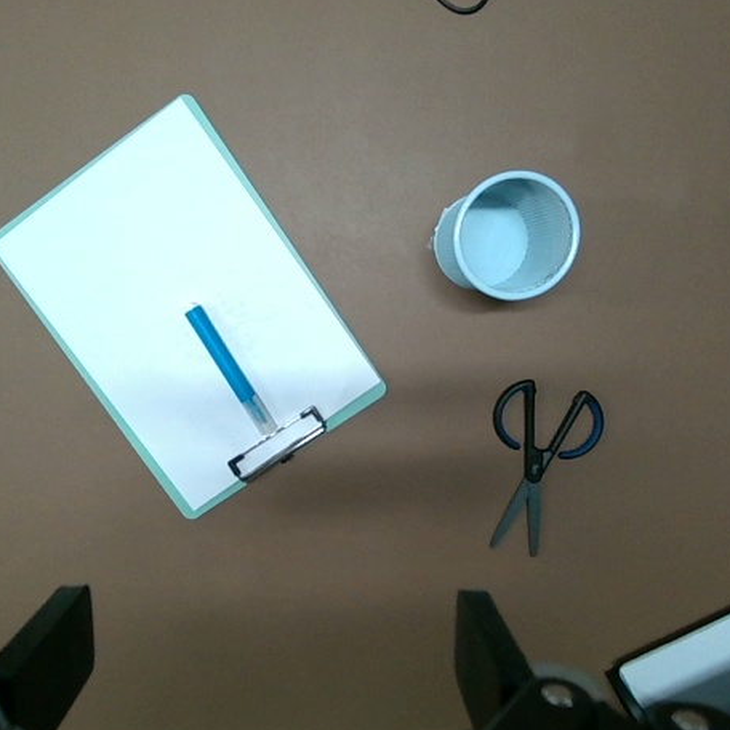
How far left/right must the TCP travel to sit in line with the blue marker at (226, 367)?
6.7 cm left
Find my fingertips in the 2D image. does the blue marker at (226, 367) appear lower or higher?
higher
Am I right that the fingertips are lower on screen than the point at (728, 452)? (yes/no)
yes
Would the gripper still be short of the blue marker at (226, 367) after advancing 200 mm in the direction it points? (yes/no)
yes
